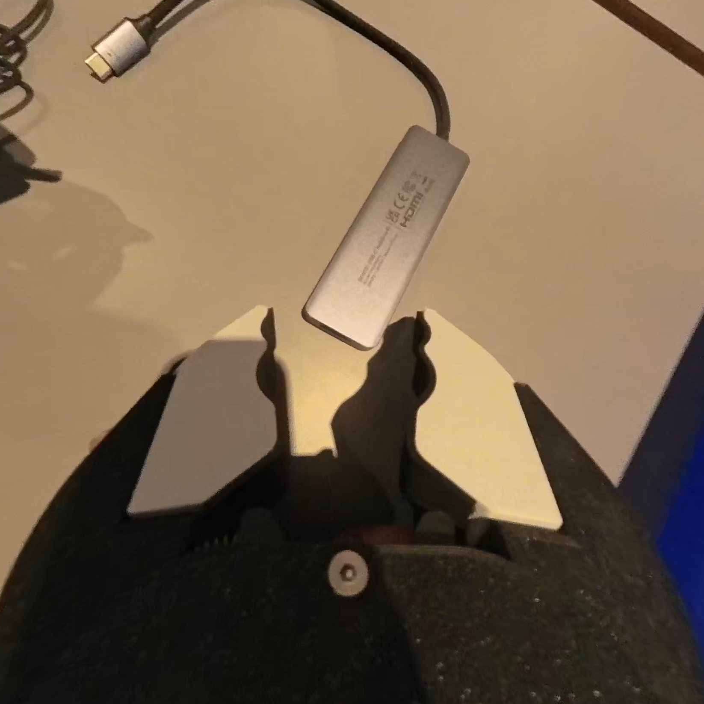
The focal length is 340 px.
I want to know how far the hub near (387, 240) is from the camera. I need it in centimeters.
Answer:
approximately 15.3 cm
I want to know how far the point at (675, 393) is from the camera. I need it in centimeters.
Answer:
approximately 17.1 cm
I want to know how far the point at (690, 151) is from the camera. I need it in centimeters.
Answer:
approximately 19.8 cm
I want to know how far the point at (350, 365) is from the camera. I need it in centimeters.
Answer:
approximately 14.8 cm
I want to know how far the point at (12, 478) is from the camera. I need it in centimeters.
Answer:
approximately 12.2 cm
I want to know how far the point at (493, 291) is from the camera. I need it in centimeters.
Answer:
approximately 16.4 cm
